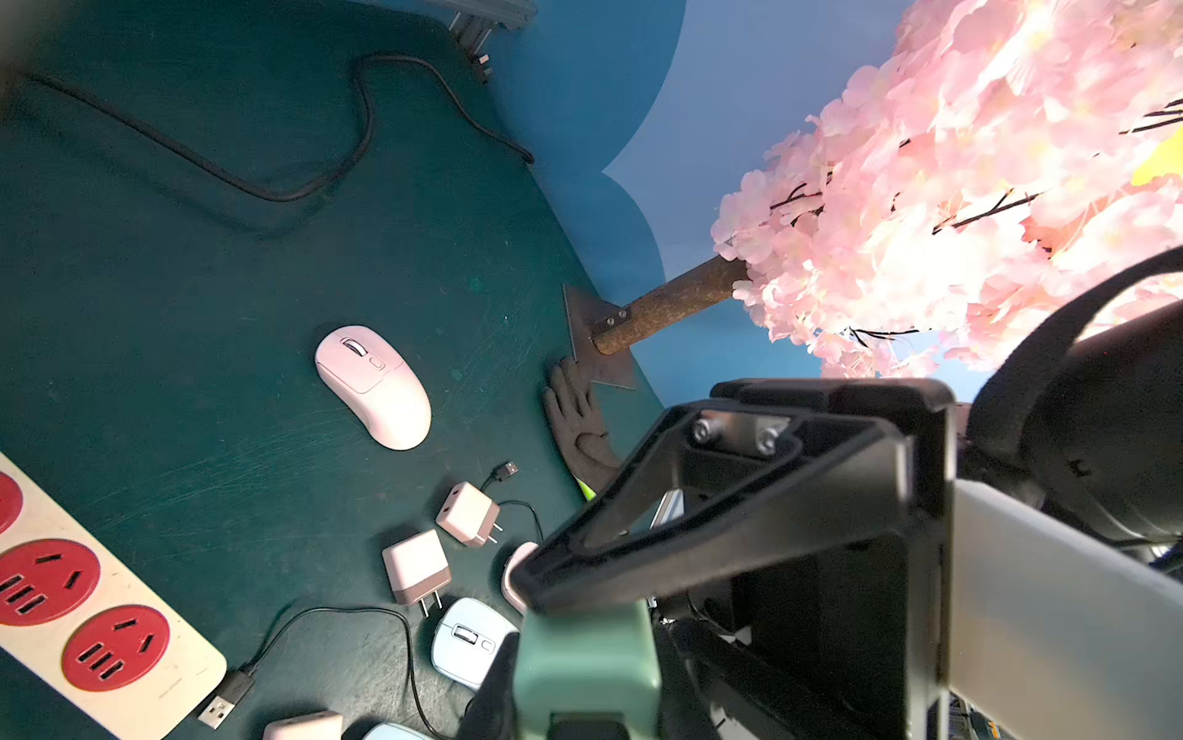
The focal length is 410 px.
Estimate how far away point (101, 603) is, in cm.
20.6
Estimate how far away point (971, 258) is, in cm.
29.2
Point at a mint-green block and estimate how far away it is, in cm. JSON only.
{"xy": [586, 667], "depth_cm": 7.3}
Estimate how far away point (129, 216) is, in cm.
27.8
